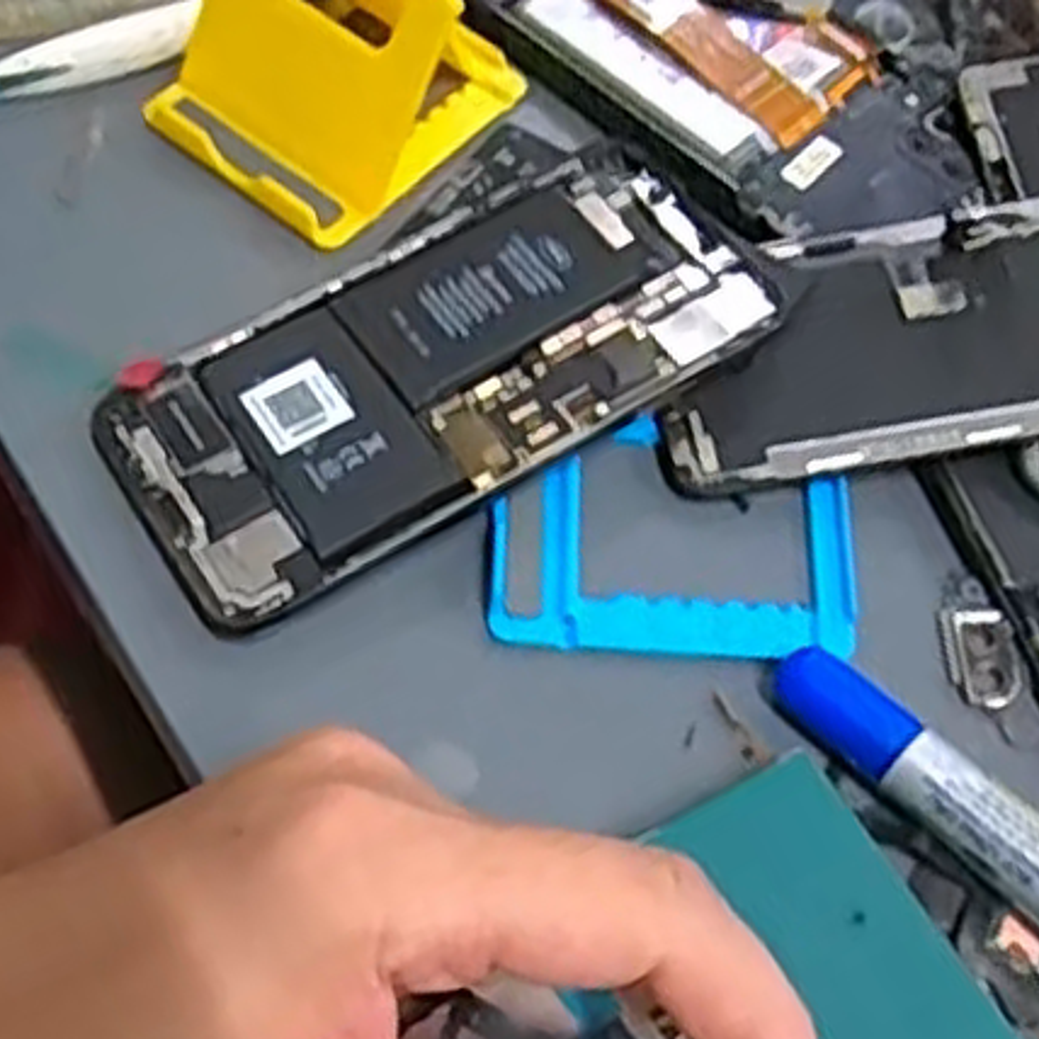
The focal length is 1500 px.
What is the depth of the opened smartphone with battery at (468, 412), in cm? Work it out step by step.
Endpoints: (146, 530), (704, 220)
Real span ≈ 15.2 cm
Apparent span = sqrt((704 - 146)^2 + (530 - 220)^2) = 638 px
Distance = focal length * real span / apparent span = 1500 * 15.2 / 638 = 35.7 cm
